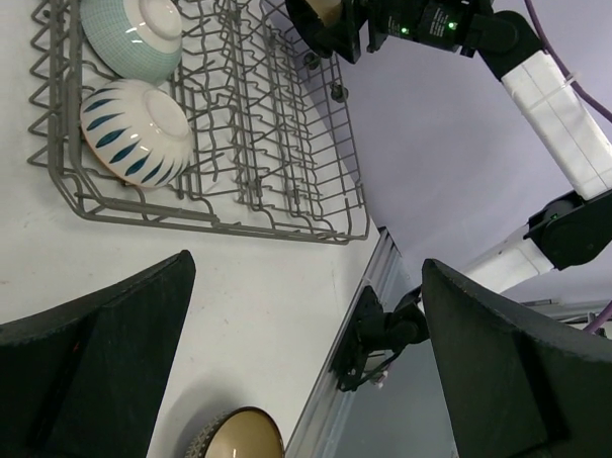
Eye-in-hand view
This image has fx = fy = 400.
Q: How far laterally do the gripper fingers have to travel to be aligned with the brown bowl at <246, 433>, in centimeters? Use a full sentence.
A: The lateral move that lines the hand up with the brown bowl at <246, 433> is 7.3 cm to the left.
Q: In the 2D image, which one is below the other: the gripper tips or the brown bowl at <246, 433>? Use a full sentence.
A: In the 2D image, the brown bowl at <246, 433> is below the gripper tips.
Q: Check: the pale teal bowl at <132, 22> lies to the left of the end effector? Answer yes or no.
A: yes
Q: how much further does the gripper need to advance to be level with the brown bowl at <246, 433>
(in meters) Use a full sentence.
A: Moving straight along its axis, the tool tip reaches the level of the brown bowl at <246, 433> after 0.005 m.
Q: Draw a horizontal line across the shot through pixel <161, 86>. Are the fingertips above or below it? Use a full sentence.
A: In the shot, the fingertips are below pixel <161, 86>.
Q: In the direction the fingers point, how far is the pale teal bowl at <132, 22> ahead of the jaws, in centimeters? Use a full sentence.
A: Counting only the direction the gripper points, the pale teal bowl at <132, 22> is ahead of the jaw tips by 32.0 cm.
